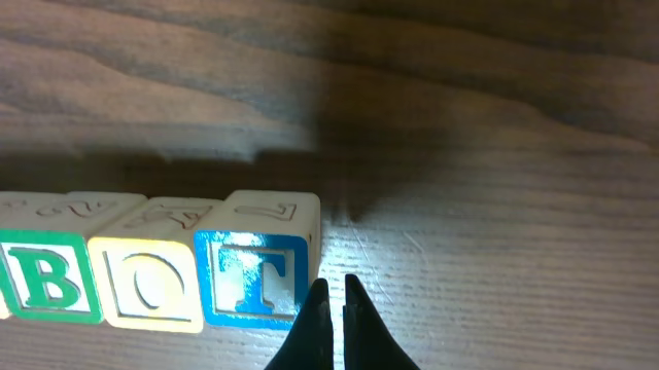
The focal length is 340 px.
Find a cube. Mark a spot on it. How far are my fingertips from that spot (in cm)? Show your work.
Where the fingertips would meet: pixel (325, 305), depth ≈ 9.5 cm
Cube: pixel (257, 237), depth ≈ 8.4 cm
Forward = object depth - fingertip depth = 8.4 - 9.5 = -1.1 cm
Right of the fingertips ≈ -1.7 cm
Down from the fingertips ≈ -2.1 cm
Straight-line distance = √(forward² + right² + down²) = √((-1.1)² + (-1.7)² + (-2.1)²) = 2.9 cm
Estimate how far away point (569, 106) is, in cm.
9.6
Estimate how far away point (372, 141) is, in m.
0.105
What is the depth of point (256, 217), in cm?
9.3
